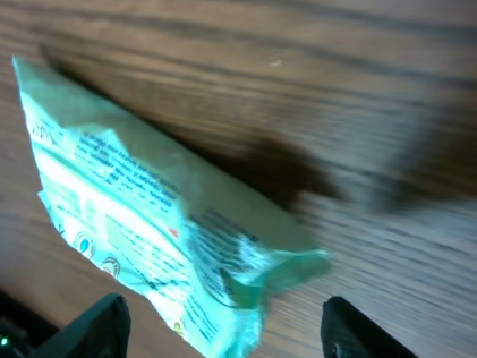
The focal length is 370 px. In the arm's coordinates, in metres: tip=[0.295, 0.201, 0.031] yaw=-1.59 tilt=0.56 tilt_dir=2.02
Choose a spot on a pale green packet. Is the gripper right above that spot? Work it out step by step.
Pale green packet: at (171, 226)
Where the gripper would land: (251, 274)
Offset right in the image ~ -0.028 m
Offset up in the image ~ 0.005 m
Image right, in the arm's axes = (cos(yaw), sin(yaw)) = (cos(-1.59), sin(-1.59)) = (-0.019, -1.000)
Image up, in the arm's axes = (-sin(yaw), cos(yaw)) = (1.000, -0.019)
Move = offset right * image right + offset up * image up = -0.028 * (-0.019, -1.000) + 0.005 * (1.000, -0.019) = (0.006, 0.028) m
New position = tip + move = (0.295, 0.201) + (0.006, 0.028) = (0.301, 0.229) m
Distance to move = sqrt(0.006**2 + 0.028**2) = 0.029 m
Lined up (within 0.02 m)? 0.029 >= 0.02, so no
